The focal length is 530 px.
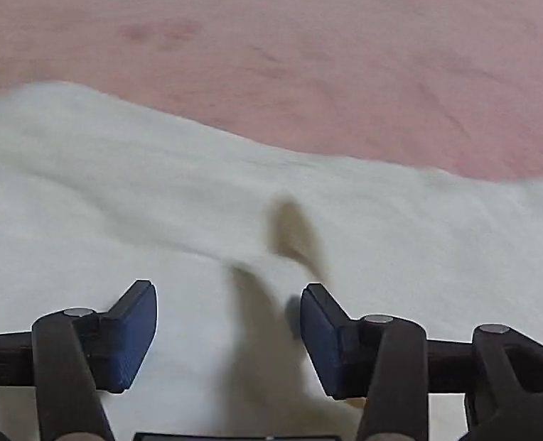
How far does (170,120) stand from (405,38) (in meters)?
0.230

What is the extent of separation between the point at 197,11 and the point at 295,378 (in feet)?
0.840

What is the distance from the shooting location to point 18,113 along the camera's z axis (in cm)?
19.6

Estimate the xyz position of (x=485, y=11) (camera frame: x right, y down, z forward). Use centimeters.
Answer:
(21.1, -19.8, 45.5)

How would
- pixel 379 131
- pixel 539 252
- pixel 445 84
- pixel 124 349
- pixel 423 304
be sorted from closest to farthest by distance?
pixel 124 349
pixel 423 304
pixel 539 252
pixel 379 131
pixel 445 84

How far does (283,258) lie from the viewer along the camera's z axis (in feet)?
0.571

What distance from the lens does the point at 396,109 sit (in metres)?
0.310

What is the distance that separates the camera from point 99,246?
17.1cm

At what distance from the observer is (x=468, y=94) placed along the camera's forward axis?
343 mm

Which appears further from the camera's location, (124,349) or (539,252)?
(539,252)

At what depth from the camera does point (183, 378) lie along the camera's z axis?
143 mm

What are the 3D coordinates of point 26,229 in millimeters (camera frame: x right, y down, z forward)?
(-84, 4, 169)

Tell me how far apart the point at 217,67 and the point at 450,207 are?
151 millimetres

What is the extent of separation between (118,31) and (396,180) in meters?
0.183

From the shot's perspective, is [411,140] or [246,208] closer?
[246,208]

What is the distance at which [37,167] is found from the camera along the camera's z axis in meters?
0.185

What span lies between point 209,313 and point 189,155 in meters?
0.075

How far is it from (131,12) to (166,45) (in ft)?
0.132

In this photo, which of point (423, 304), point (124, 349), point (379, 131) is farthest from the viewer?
point (379, 131)

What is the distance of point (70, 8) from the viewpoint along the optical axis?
0.292 metres

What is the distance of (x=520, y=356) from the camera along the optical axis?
3.55 inches

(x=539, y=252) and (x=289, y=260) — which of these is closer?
(x=289, y=260)

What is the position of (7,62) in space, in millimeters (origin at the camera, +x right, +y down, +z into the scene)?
(-138, -81, 245)
